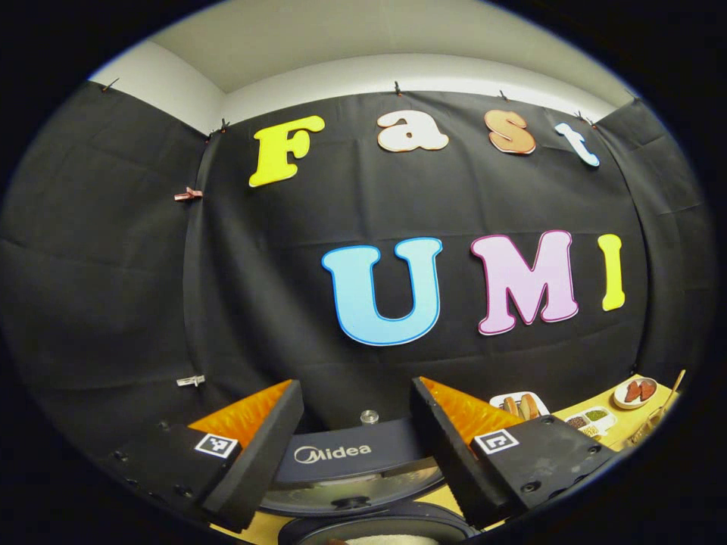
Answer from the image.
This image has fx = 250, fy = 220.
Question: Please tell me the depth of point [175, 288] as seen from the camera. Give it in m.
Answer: 0.640 m.

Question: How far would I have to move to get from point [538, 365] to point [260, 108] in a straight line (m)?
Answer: 1.587 m.

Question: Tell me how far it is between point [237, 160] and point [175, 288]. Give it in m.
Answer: 0.626 m.

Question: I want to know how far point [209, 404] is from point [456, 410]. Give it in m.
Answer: 0.872 m.

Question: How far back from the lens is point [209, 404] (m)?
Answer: 0.585 m.

